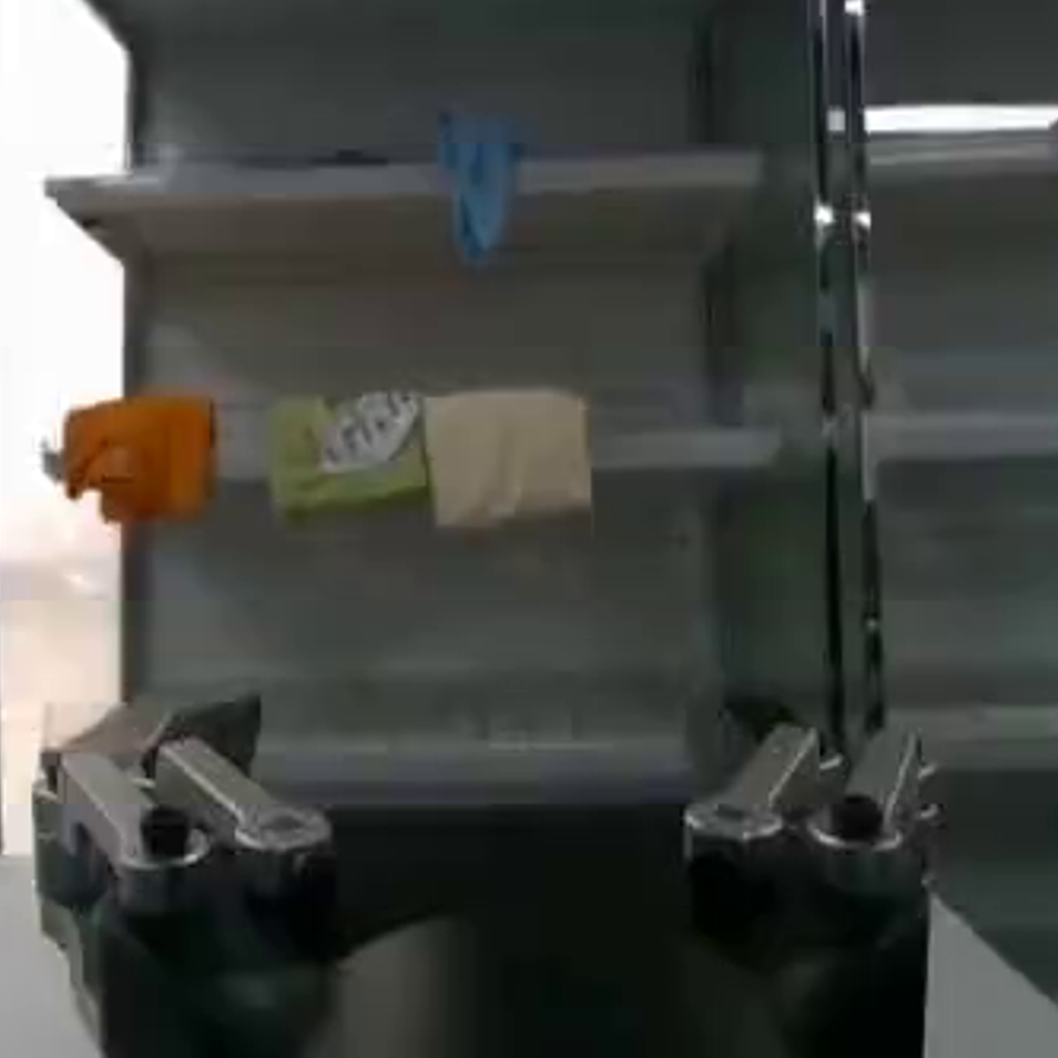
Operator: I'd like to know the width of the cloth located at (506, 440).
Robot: 0.187 meters
